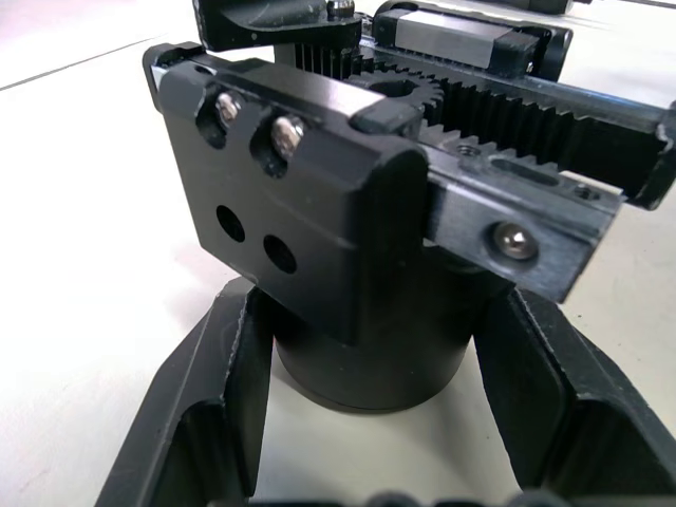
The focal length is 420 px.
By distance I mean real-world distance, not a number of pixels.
What's the as-the-crow-flies distance from the spot at pixel (180, 401) to the spot at pixel (634, 139)? Answer: 7.1 cm.
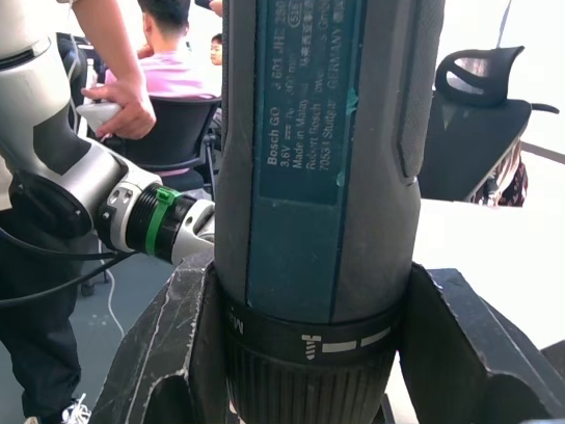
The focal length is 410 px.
What's the as-the-crow-flies distance from the spot at pixel (37, 214) to the spot at pixel (259, 162)? Answer: 30.5 cm.
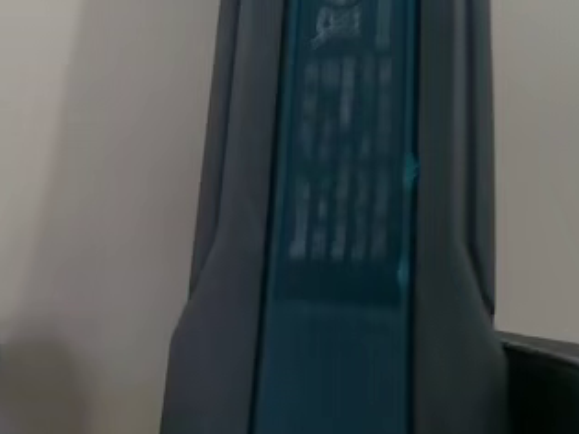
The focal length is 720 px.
What's the as-the-crow-flies distance from the spot at pixel (403, 197) to the spot at pixel (168, 433)? Answer: 3.4 cm.
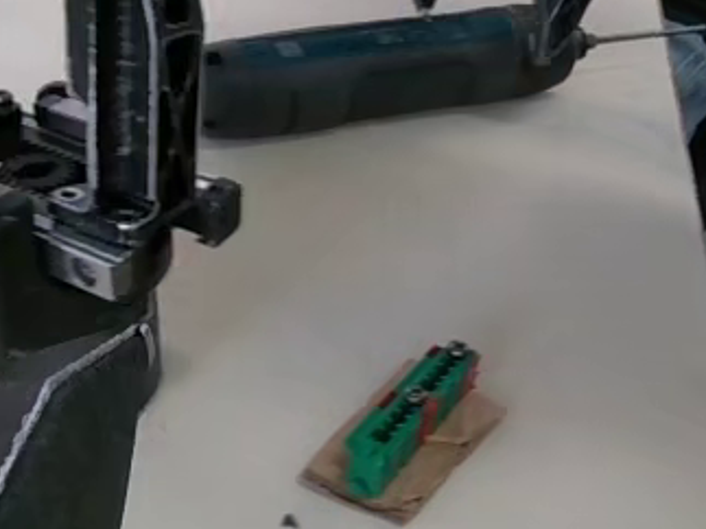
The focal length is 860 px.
What's the as-the-crow-flies distance from the spot at pixel (379, 274) to the spot at pixel (473, 114)? Answer: 12.6 cm.
